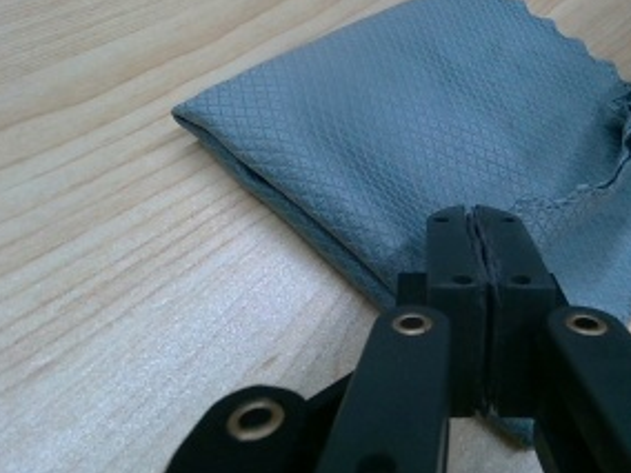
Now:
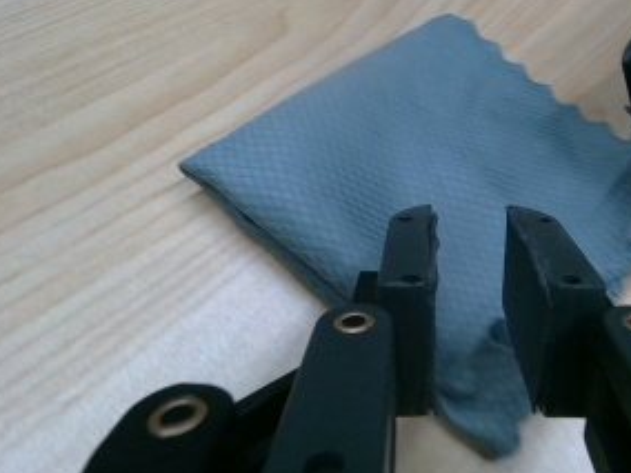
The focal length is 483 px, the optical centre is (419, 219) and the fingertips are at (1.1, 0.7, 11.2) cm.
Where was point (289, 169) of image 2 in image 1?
[287, 109]
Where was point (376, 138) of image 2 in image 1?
[390, 82]
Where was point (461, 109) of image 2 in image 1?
[485, 61]
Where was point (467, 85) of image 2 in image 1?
[492, 37]
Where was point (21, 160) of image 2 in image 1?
[1, 107]
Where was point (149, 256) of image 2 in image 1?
[140, 214]
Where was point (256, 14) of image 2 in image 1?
out of view
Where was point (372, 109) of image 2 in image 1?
[386, 54]
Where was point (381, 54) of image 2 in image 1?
[400, 13]
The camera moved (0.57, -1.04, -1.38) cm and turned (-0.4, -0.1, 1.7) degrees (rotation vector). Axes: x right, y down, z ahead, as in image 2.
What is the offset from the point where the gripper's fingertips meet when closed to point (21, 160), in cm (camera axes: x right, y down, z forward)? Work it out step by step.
In image 1: (1, 107)
Lens distortion: small
Corrected for the turn = (1, 107) rotated by (0.4, 0.1, -1.7) degrees = (-1, 116)
Shift in y = 116 - 160 = -44 px
Pixels from centre = 116 - 219 = -103 px
Depth = (focal length × move down - pixels from centre × move ahead) / shift = (483 × (-1.04) - (-103) × (-1.38)) / (-44) = (-502.32 - 142.14) / (-44) = -644.46 / (-44) = 14.6 cm
Right of the camera ≈ -12.2 cm
Down from the camera ≈ -1.8 cm
From the fingertips = (right, down, depth) - fingertips = (-12.2, -1.8, 14.6) - (1.1, 0.7, 11.2) = (-13.3, -2.5, 3.4) cm
Would the fingertips close on that exact spot? no
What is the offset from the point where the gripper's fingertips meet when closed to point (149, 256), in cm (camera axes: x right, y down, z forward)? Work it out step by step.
In image 1: (140, 214)
Lens distortion: small
Corrected for the turn = (140, 214) rotated by (0.4, 0.1, -1.7) degrees = (141, 219)
Shift in y = 219 - 256 = -37 px
Pixels from centre = 219 - 219 = 0 px
Depth = (focal length × move down - pixels from centre × move ahead) / shift = (483 × (-1.04) - 0 × (-1.38)) / (-37) = (-502.32 - 0) / (-37) = -502.32 / (-37) = 13.6 cm
Right of the camera = (x - centre x) × depth / focal length = (149 - 419) × 13.6 / 483 = -7.6 cm
Down from the camera = (y - centre y) × depth / focal length = (256 - 219) × 13.6 / 483 = 1.0 cm
From the fingertips = (right, down, depth) - fingertips = (-7.6, 1.0, 13.6) - (1.1, 0.7, 11.2) = (-8.7, 0.3, 2.4) cm
Would the fingertips close on that exact spot? no
